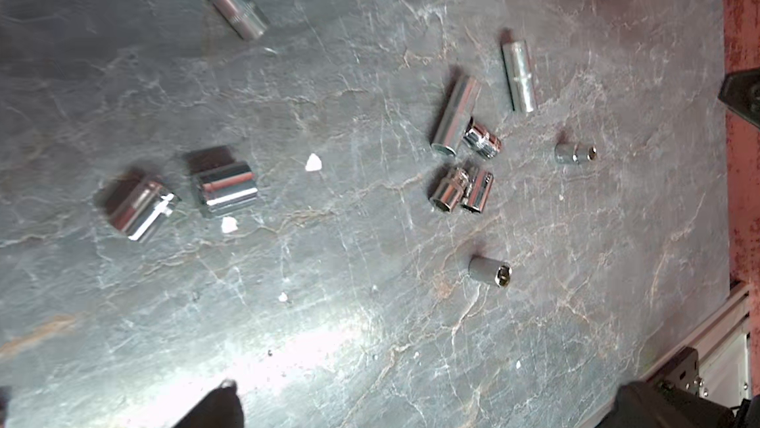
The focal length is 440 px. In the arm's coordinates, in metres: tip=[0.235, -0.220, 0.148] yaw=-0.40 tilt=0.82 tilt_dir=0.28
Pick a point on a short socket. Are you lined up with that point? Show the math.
Short socket: at (487, 145)
Where the gripper would land if lowered straight down: (232, 275)
Error right in the picture: about 0.154 m
Error up in the picture: about 0.057 m
Picture right, in the arm's axes = (cos(yaw), sin(yaw)) = (cos(-0.40), sin(-0.40)) = (0.921, -0.389)
Picture up, in the arm's axes = (-sin(yaw), cos(yaw)) = (0.389, 0.921)
Move = error right * picture right + error up * picture up = 0.154 * (0.921, -0.389) + 0.057 * (0.389, 0.921) = (0.164, -0.007) m
Target = tip + move = (0.235, -0.220) + (0.164, -0.007) = (0.399, -0.227) m
Distance to move = sqrt(0.164^2 + (-0.007)^2) = 0.164 m
Lined up (within 0.02 m)? 0.164 >= 0.02, so no
